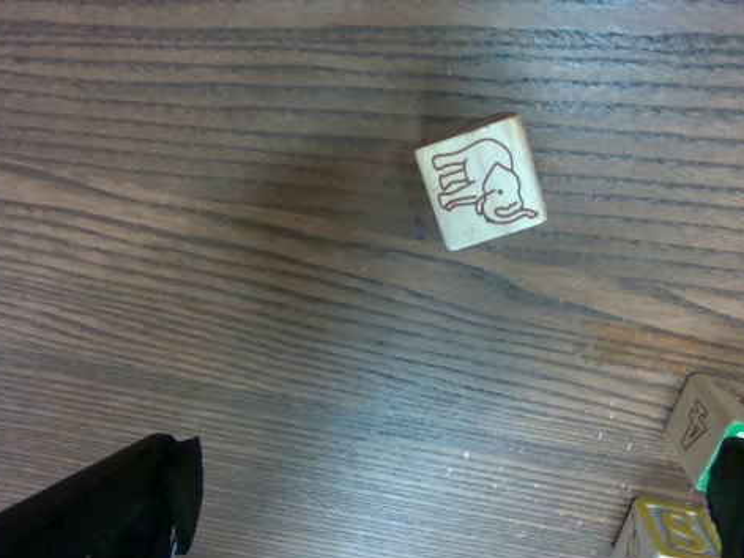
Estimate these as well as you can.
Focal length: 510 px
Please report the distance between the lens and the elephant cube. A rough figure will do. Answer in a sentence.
The depth of the elephant cube is 139 mm.

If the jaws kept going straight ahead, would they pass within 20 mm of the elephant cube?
No

